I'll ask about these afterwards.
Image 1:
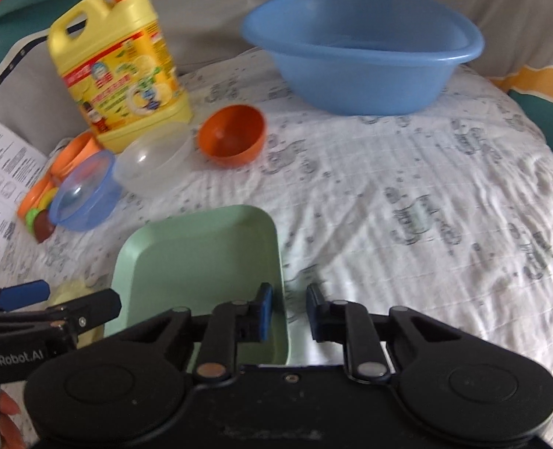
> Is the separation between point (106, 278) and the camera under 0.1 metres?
No
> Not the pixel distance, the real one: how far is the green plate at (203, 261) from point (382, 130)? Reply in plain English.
roughly 0.204 metres
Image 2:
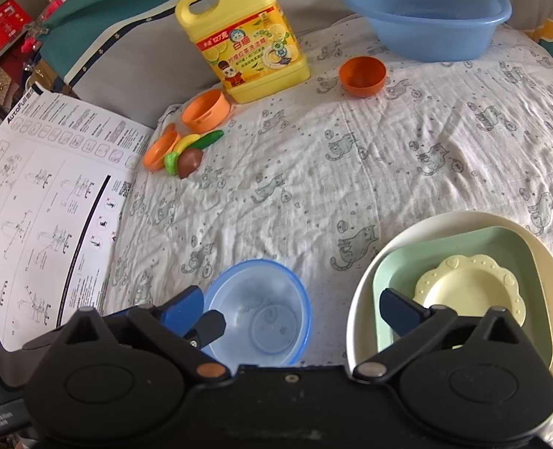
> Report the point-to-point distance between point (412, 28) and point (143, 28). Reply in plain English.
Roughly 0.545 metres.
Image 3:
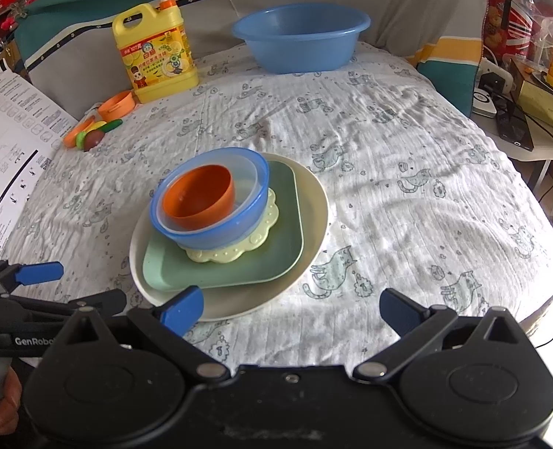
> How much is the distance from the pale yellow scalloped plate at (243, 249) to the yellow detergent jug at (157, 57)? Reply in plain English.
About 0.480 metres.
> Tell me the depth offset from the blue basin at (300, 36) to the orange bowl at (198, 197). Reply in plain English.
Around -0.112 metres, I think.
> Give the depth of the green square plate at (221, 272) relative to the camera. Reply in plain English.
Depth: 0.215 metres.
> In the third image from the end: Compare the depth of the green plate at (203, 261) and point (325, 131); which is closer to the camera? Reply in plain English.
Looks like the green plate at (203, 261).
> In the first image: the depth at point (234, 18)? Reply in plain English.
Point (234, 18) sits about 0.337 metres away.
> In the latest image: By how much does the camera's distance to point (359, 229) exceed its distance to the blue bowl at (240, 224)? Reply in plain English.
by 0.034 metres
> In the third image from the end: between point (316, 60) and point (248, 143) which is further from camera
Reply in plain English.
Point (248, 143) is the more distant one.
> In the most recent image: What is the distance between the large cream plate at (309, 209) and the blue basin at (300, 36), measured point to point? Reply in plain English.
Best guess: 0.317 metres.
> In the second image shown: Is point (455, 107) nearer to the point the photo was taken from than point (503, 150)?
No
